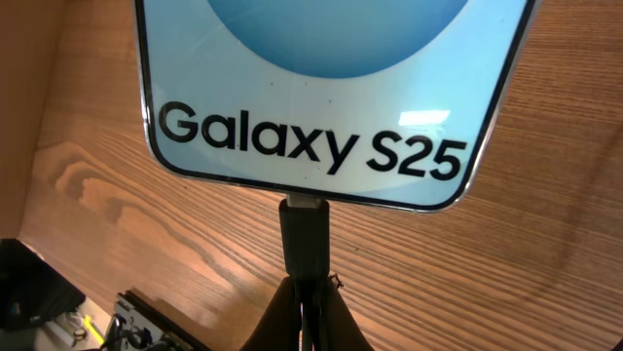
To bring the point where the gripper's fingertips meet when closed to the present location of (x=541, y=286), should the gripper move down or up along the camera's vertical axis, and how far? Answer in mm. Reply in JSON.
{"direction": "down", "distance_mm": 53}

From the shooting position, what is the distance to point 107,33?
22.47 inches

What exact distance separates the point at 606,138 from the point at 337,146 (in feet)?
0.92

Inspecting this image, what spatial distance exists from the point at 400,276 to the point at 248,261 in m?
0.18

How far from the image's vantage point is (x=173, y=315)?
0.43 metres

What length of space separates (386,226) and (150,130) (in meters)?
0.27

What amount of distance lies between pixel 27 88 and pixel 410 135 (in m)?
0.83

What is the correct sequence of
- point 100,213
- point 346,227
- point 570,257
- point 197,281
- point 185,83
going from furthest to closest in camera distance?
point 100,213
point 197,281
point 346,227
point 570,257
point 185,83

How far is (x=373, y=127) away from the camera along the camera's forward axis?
6.1 centimetres

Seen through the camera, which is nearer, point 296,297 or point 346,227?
point 296,297

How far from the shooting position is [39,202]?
0.64 metres

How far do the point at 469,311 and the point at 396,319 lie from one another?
6.5 cm

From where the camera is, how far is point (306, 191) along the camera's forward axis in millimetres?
67

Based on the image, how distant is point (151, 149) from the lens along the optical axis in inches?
2.65

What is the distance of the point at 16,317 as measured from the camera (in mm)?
1752

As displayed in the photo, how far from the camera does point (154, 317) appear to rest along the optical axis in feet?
1.43

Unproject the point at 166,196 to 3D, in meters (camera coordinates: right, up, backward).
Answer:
(-0.205, -0.032, -0.458)

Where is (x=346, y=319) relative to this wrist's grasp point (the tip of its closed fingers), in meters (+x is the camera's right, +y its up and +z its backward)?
(0.008, 0.004, 0.029)

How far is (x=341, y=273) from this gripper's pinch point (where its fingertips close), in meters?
0.24

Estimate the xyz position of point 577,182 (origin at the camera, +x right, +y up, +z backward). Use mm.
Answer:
(209, -6, -242)

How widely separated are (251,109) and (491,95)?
4.4cm

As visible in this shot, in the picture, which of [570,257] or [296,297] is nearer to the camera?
[296,297]

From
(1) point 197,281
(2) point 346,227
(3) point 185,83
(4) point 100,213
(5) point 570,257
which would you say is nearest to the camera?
(3) point 185,83

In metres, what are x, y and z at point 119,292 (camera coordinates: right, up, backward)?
(-0.283, -0.177, -0.469)

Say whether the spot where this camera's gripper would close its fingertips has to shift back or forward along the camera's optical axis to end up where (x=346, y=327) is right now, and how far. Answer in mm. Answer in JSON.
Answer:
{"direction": "back", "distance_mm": 32}

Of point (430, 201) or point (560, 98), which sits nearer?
point (430, 201)

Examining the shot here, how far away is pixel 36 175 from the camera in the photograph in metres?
0.65
